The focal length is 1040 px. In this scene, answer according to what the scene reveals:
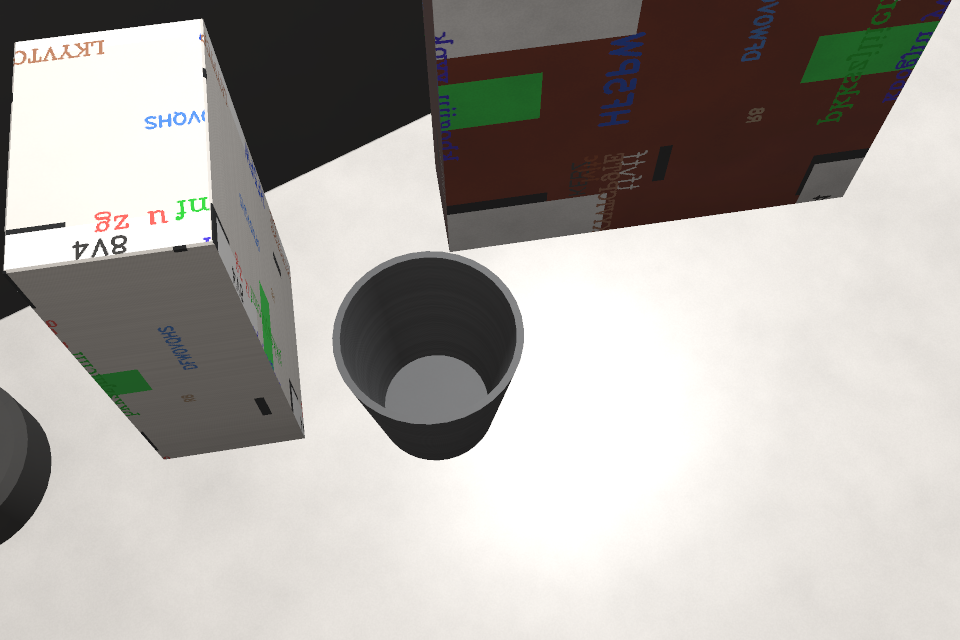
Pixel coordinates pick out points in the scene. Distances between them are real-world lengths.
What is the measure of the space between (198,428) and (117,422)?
5.9cm

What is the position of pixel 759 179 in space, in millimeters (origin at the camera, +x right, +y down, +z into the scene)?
(136, -68, 504)

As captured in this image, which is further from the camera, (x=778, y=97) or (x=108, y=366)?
(x=778, y=97)

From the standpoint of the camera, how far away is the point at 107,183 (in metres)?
0.33

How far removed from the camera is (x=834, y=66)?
432mm

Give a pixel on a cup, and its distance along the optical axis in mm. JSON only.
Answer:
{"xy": [429, 350], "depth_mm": 487}

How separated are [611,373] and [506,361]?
0.08m

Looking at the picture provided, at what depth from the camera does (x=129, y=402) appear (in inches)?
16.20

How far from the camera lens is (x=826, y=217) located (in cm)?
52.7

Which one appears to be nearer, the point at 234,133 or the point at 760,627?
the point at 234,133

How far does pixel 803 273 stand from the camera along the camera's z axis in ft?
1.68

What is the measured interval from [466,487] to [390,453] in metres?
0.04

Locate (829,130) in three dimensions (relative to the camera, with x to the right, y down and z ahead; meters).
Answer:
(0.160, -0.087, 0.475)

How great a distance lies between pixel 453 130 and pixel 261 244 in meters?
0.09

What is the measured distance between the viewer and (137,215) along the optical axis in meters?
0.32

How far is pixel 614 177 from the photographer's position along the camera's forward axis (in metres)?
0.48

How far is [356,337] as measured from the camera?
0.43 meters

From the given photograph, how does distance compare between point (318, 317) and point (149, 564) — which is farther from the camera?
point (318, 317)
